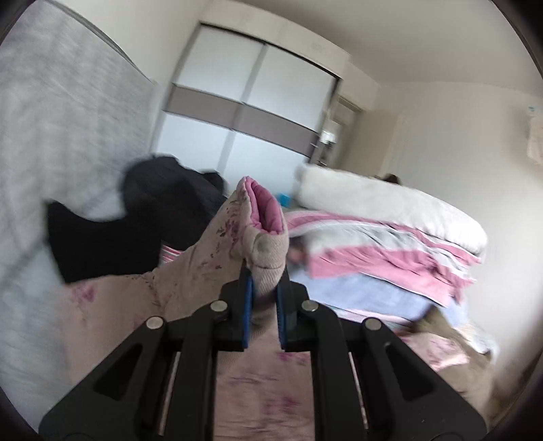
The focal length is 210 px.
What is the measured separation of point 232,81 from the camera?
1.703 metres

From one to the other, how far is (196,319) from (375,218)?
24.52 inches

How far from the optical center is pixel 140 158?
1055 millimetres

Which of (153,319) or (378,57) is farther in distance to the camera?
(378,57)

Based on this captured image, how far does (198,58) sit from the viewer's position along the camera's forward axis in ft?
4.952

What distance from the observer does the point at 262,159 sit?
2.103m

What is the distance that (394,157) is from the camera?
2214mm

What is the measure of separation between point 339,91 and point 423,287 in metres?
2.286

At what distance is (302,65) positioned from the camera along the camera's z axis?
1.788m

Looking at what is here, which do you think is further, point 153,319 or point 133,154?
point 133,154

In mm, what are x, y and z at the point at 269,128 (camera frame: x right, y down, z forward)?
(62, -915, 2002)

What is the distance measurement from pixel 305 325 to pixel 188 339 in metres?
0.046

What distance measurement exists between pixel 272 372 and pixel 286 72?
233.5 cm

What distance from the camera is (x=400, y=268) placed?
22.33 inches

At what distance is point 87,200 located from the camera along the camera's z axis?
54.6 cm

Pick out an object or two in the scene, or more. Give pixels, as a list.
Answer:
- jacket sleeve (261, 233)

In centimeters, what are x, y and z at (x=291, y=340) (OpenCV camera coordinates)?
(1.0, 4.7, 6.9)

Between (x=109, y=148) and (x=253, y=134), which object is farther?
(x=253, y=134)
